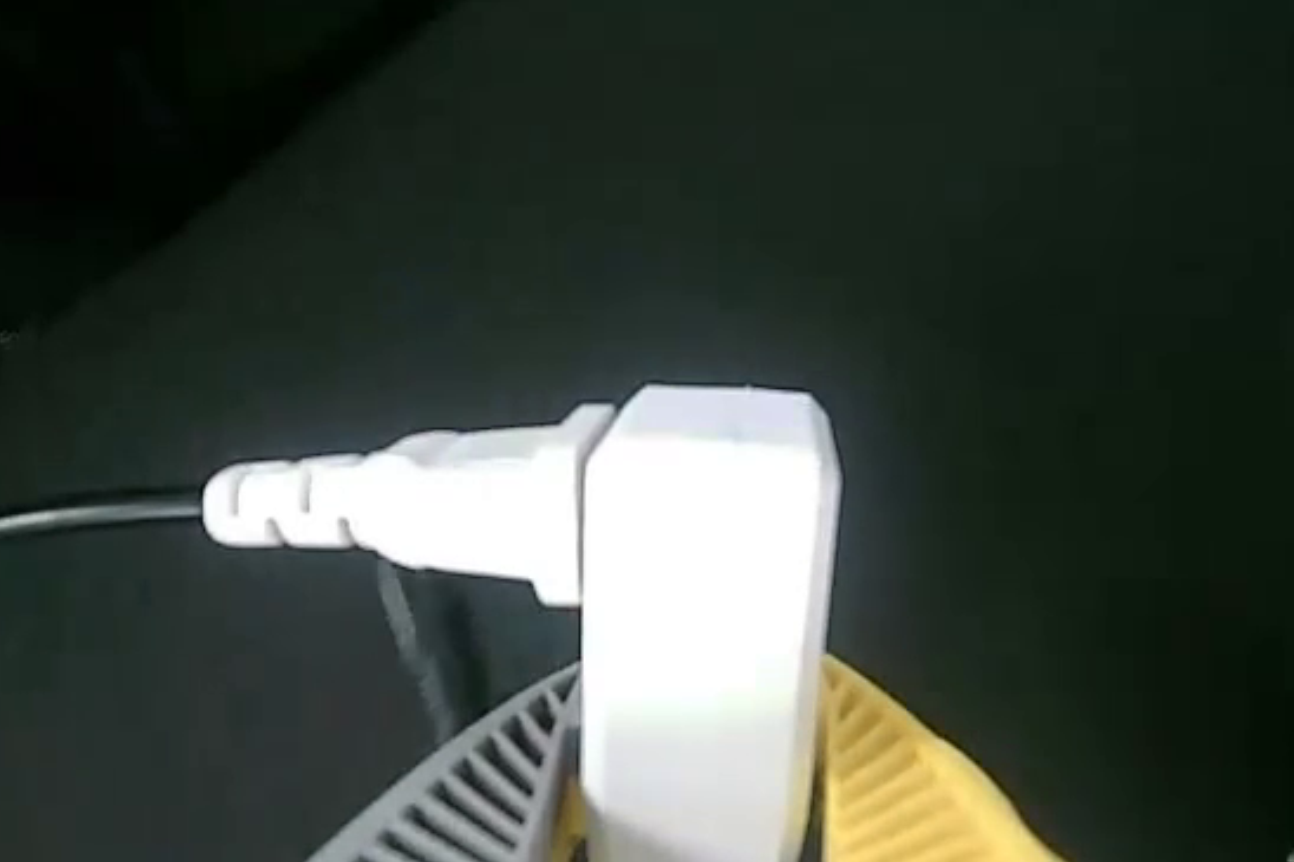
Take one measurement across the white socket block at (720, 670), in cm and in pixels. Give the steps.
Actual span ≈ 2.2 cm
Endpoints: (584, 660), (817, 678)
Span in pixels = √((817 − 584)² + (678 − 660)²) = 234 px
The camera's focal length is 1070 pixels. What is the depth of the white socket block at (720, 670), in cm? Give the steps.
Distance from the camera = focal length × actual span / span in pixels = 1070 × 2.2 / 234 = 10.1 cm
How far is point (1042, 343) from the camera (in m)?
0.203
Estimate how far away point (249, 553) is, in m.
0.243
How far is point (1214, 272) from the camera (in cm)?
19.6
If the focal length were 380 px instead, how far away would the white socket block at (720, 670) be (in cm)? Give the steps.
Distance from the camera = focal length × actual span / span in pixels = 380 × 2.2 / 234 = 3.6 cm
